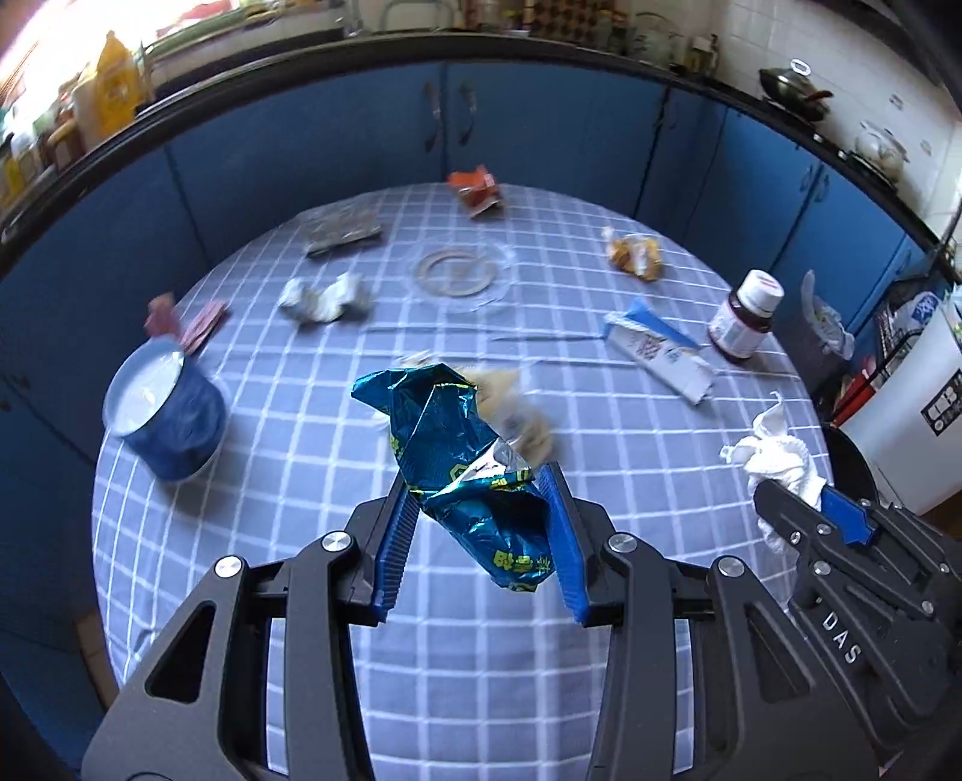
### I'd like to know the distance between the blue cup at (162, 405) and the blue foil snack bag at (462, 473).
around 16.9 centimeters

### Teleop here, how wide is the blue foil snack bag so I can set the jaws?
around 3.0 centimeters

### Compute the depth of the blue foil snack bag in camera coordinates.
around 9.9 centimeters

